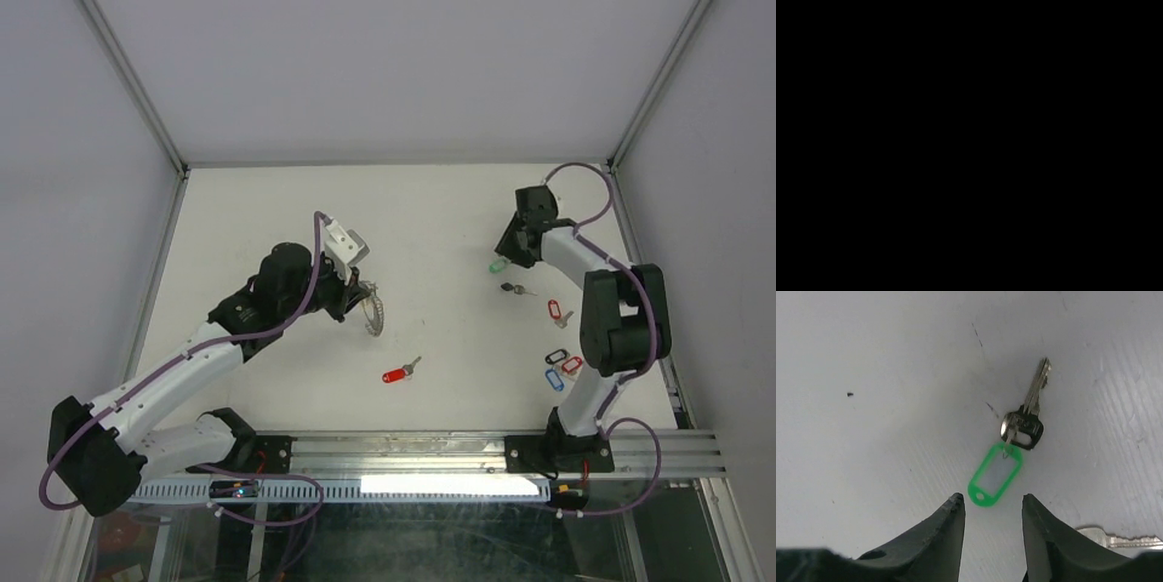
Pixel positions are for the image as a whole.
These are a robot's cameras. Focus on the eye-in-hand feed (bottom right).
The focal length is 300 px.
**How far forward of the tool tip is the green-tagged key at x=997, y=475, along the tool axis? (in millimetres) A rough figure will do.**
35 millimeters

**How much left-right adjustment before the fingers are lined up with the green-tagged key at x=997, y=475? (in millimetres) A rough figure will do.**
right: 2 millimeters

